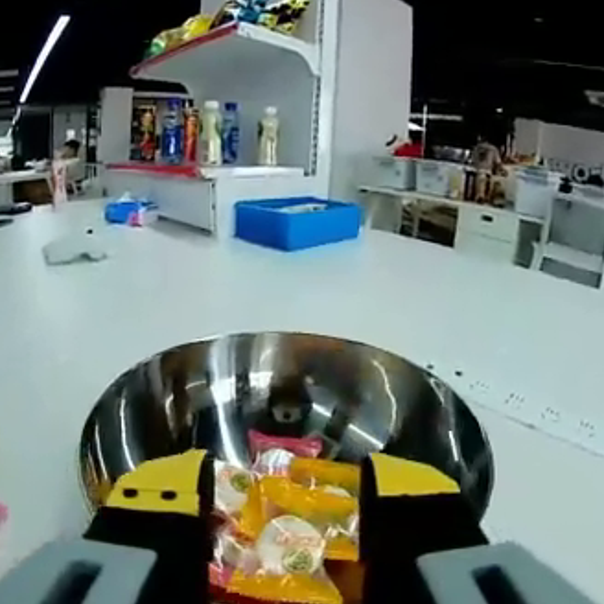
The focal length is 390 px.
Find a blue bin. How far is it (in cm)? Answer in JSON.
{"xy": [271, 221], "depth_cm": 85.0}
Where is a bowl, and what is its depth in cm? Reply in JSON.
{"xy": [348, 393], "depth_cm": 24.0}
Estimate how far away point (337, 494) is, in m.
0.193
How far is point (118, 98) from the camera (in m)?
6.602
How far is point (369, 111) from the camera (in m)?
2.801
